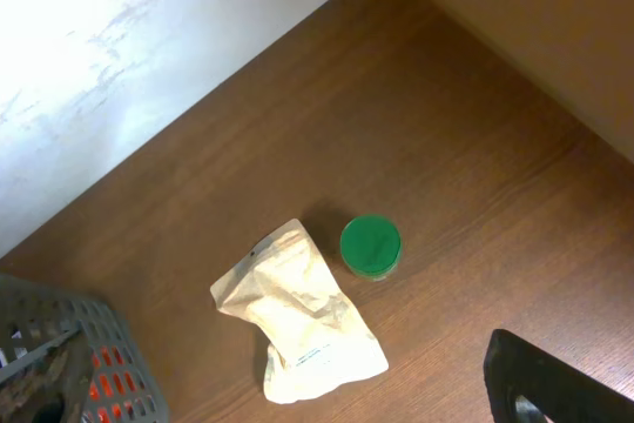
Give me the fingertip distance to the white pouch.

38.1 cm

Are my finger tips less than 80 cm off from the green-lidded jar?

Yes

